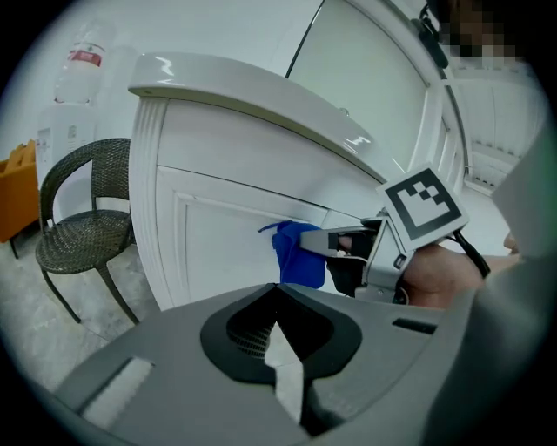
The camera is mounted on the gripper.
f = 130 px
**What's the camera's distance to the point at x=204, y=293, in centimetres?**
27.2

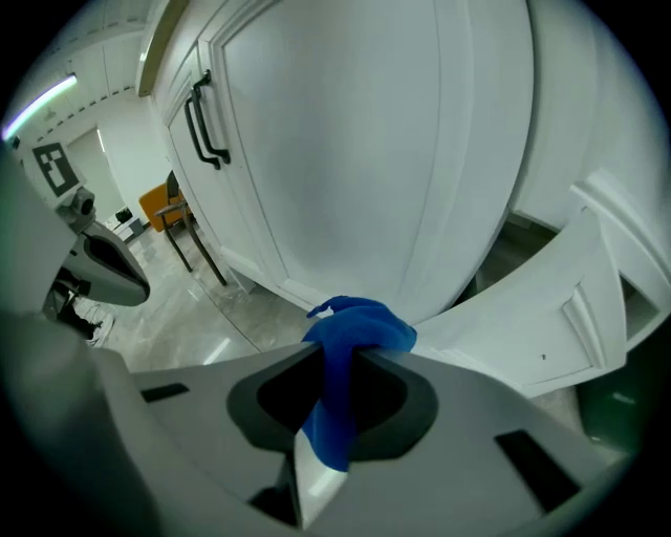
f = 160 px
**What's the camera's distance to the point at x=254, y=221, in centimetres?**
22.1

